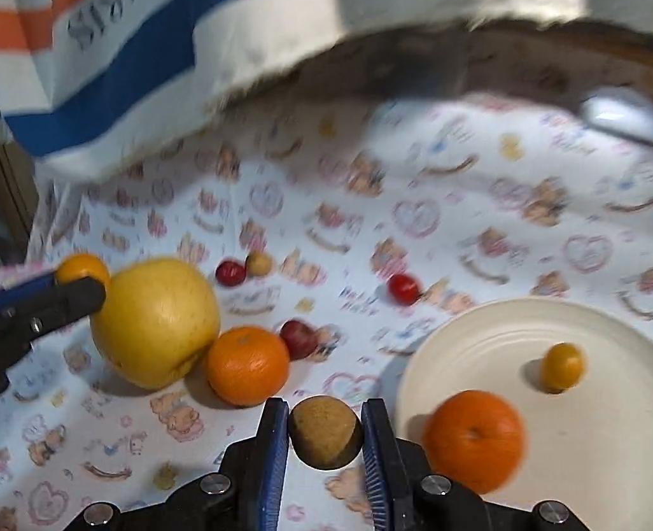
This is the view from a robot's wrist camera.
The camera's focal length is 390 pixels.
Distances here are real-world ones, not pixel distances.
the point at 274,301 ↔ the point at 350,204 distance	10.1 cm
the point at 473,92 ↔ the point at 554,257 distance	14.3 cm
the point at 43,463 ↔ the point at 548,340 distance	36.0 cm
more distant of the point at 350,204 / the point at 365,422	The point at 350,204
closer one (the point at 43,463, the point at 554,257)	The point at 43,463
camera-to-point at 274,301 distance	32.1 cm
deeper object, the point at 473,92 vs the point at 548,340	The point at 473,92
